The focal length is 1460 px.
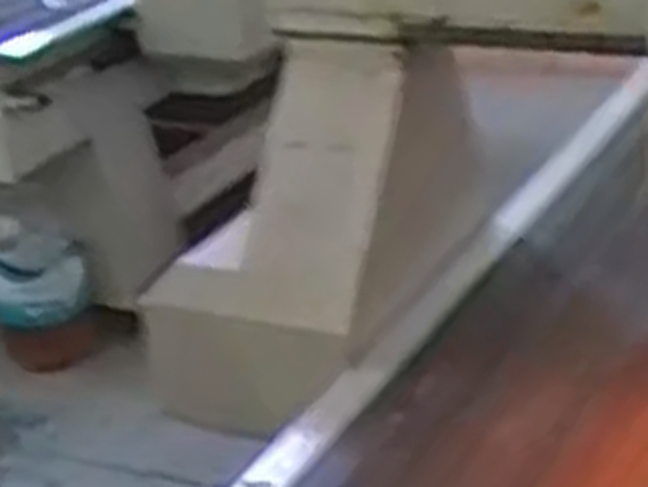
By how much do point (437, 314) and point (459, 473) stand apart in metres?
0.33

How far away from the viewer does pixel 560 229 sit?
5.796 ft

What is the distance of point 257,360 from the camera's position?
5.484 ft

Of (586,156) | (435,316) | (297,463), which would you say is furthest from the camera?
(586,156)

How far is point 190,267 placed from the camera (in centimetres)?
167.4

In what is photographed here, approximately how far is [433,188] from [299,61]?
0.23 metres

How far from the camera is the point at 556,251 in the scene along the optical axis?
1.72 m

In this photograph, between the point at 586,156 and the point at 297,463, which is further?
the point at 586,156

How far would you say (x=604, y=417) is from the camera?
139.8 cm

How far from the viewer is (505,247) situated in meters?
1.76

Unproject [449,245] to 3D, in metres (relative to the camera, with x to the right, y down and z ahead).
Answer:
(0.152, 0.002, 1.769)

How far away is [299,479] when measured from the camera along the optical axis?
4.480ft

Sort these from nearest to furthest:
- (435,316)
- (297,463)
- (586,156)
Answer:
(297,463) < (435,316) < (586,156)

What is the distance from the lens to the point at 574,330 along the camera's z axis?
1.57 m

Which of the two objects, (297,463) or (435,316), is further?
(435,316)

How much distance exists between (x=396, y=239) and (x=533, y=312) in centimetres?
17.8

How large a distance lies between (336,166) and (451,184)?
17.6 centimetres

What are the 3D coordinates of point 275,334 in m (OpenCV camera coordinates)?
(-0.054, 0.103, 1.662)

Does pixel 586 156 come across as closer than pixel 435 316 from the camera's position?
No

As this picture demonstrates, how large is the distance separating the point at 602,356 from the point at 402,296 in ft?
0.91

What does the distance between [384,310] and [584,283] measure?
230 mm

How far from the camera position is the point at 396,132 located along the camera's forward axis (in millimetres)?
1610

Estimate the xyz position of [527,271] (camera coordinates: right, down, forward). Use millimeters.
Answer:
(236, 33, 1682)
